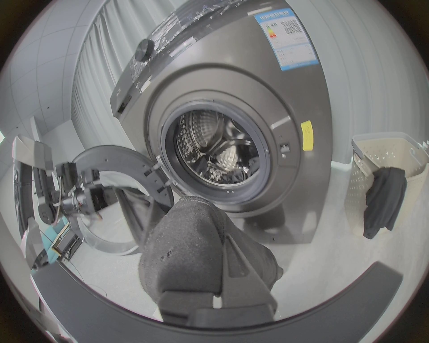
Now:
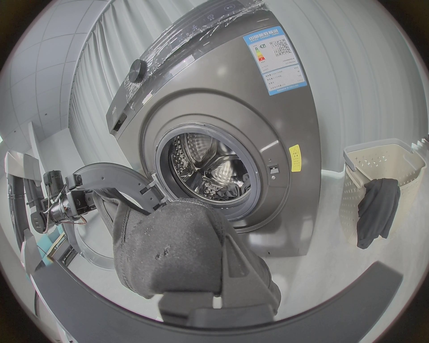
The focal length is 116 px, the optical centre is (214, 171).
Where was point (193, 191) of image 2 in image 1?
[198, 174]
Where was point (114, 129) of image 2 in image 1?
[119, 112]
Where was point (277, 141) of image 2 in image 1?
[289, 117]
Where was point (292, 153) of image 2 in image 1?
[304, 130]
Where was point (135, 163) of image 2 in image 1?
[139, 145]
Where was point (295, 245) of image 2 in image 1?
[301, 231]
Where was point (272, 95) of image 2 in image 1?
[284, 70]
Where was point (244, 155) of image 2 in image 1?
[254, 132]
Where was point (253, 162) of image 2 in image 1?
[263, 138]
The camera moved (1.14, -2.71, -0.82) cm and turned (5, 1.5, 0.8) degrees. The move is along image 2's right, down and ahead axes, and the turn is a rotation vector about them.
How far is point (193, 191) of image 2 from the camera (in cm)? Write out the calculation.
Same point in image 1: (198, 174)
Lens distortion: small
Without the rotation = (198, 174) rotated by (-5, -1.5, -0.8) degrees = (195, 184)
Parallax in y = 184 - 191 = -7 px, too small to triangulate
Depth ≈ 47.9 cm
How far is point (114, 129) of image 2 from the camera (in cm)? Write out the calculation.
Same point in image 1: (119, 112)
Lens distortion: too large to triangulate
Depth ≈ 33.6 cm
